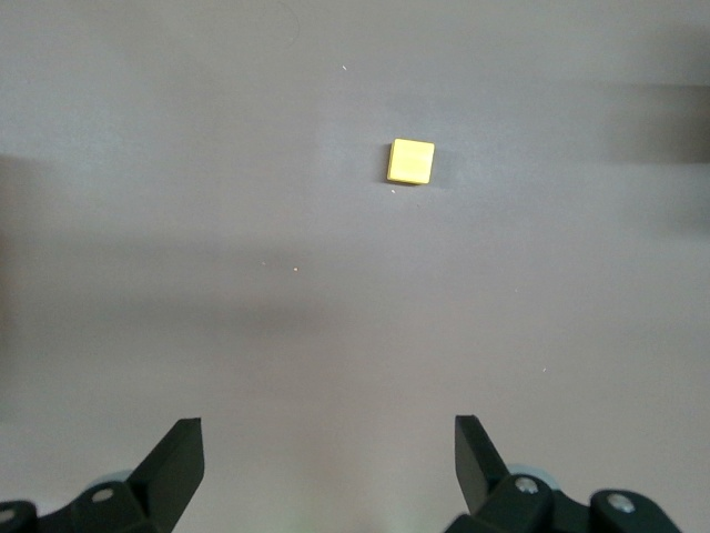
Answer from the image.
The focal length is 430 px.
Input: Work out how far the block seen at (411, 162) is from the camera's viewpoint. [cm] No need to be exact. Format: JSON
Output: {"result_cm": 54}
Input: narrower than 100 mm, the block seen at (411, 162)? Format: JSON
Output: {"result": true}
